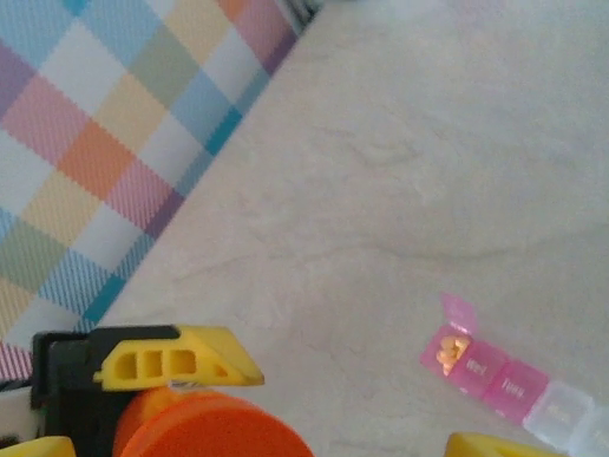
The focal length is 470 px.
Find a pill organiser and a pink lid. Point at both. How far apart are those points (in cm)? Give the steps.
Pill organiser: at (555, 412), depth ≈ 30.5 cm
Pink lid: at (458, 312), depth ≈ 39.3 cm
Difference in the image plane ≈ 6.6 cm
Depth difference = 39.3 - 30.5 = 8.8 cm
Straight-line distance = √(difference in the image plane² + depth difference²) = √(6.6² + 8.8²) = 11.0 cm
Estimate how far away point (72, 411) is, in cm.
19.4
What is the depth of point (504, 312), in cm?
37.4
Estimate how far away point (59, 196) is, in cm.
67.3
